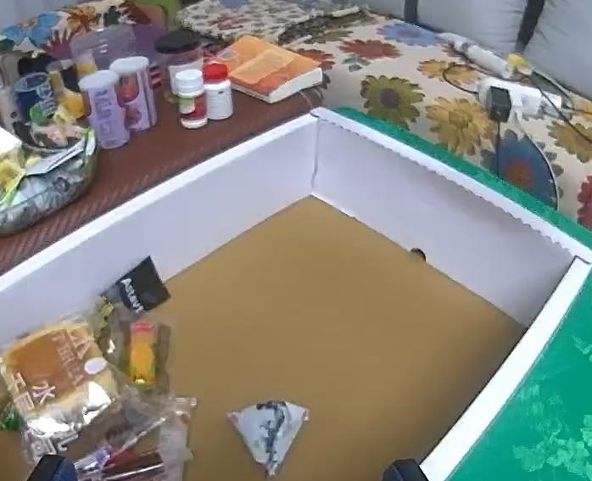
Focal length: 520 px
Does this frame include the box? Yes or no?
Yes

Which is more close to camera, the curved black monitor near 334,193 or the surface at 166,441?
Not in the image

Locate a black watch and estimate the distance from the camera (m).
Black watch not visible

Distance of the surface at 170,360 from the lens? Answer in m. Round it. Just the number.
0.41

